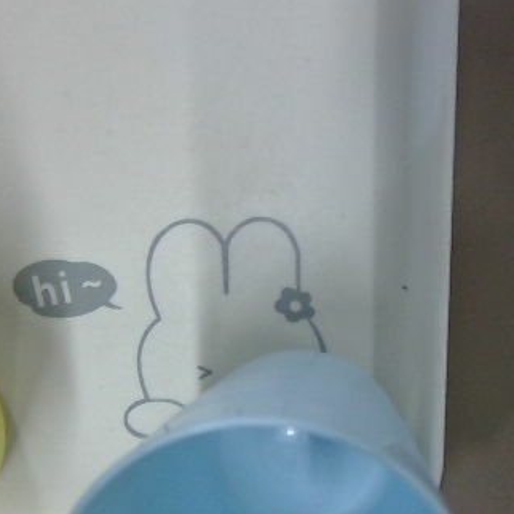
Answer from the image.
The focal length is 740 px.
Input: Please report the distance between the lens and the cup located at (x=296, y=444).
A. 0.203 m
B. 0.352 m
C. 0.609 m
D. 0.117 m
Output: A
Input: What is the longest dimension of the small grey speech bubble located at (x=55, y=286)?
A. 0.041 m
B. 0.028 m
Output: B
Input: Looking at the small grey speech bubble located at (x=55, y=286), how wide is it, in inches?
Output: 0.6 in
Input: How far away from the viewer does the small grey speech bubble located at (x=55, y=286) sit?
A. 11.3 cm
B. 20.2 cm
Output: B
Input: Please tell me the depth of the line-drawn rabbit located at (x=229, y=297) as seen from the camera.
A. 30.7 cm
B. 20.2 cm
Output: B
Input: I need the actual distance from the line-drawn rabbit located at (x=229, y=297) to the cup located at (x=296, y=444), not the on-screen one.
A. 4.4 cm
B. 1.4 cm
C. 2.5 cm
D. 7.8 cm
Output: A
